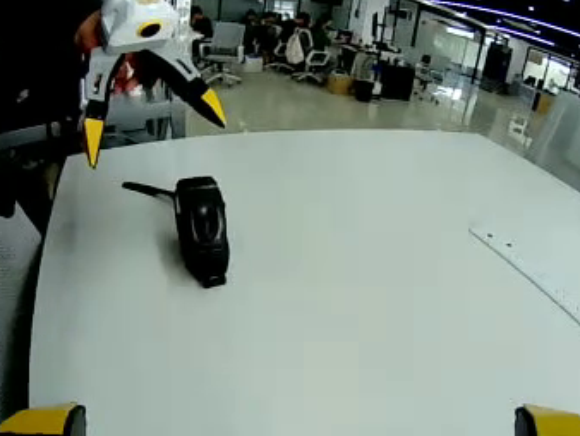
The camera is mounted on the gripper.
Next: the surface at [565, 76] or the tape measure at [203, 227], which is closer to the camera?
the tape measure at [203, 227]
Next: the surface at [493, 179] or the surface at [150, 347], which is closer to the camera?
the surface at [150, 347]
Next: the surface at [392, 361] or the surface at [289, 91], which is closer to the camera?
the surface at [392, 361]
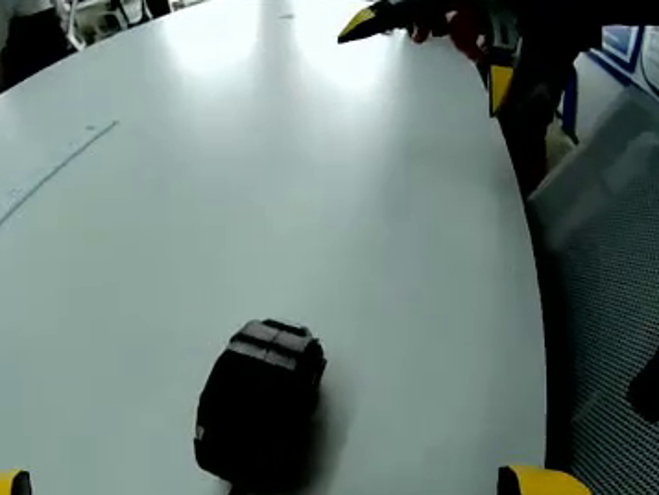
Next: the surface at [416, 458] or the tape measure at [261, 403], which is closer to the camera?
the tape measure at [261, 403]
Next: the surface at [442, 233] or the surface at [445, 383], which is closer to the camera?
the surface at [445, 383]
Next: the surface at [155, 32] or the surface at [255, 80], which is closer to the camera?
the surface at [255, 80]
